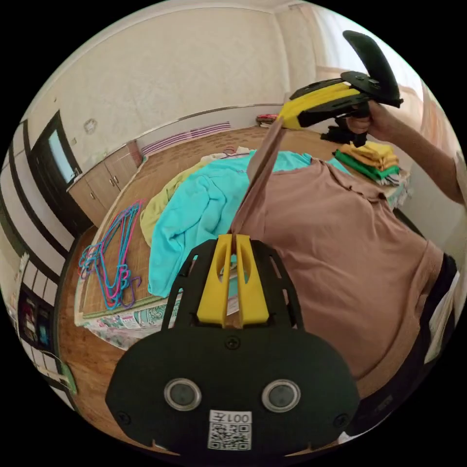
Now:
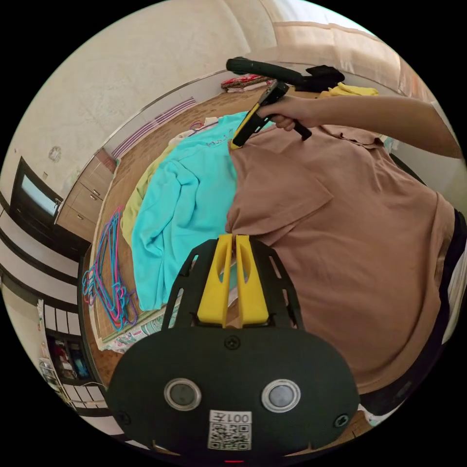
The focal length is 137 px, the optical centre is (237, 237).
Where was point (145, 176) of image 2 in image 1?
[174, 181]
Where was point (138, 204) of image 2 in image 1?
[164, 203]
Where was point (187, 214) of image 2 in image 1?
[213, 223]
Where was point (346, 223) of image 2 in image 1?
[340, 256]
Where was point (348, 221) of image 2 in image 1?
[342, 256]
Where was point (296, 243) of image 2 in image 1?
[298, 264]
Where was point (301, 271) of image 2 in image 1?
[299, 287]
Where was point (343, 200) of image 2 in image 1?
[340, 239]
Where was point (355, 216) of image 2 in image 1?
[348, 253]
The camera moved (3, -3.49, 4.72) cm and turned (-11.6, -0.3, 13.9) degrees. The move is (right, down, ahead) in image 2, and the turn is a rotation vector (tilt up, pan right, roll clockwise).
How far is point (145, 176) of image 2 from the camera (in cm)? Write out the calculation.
In image 1: (174, 181)
Lens distortion: too large to triangulate
Depth by eye ≈ 46.6 cm
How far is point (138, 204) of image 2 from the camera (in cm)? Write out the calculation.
In image 1: (164, 203)
Lens distortion: too large to triangulate
Depth by eye ≈ 38.0 cm
